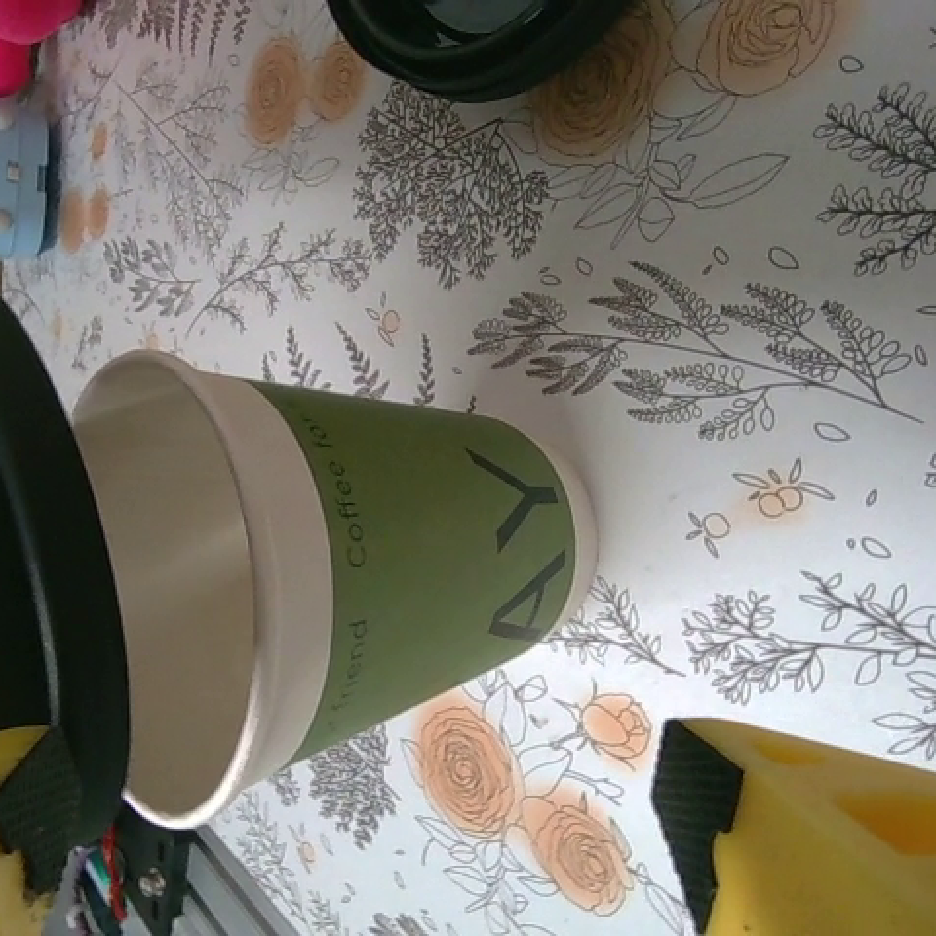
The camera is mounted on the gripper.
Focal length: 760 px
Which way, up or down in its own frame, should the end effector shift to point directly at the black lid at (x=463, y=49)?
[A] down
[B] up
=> B
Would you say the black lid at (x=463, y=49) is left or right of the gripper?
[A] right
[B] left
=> A
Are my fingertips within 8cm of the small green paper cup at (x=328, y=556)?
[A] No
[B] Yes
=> B
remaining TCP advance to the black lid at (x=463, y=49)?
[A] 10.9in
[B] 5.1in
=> B
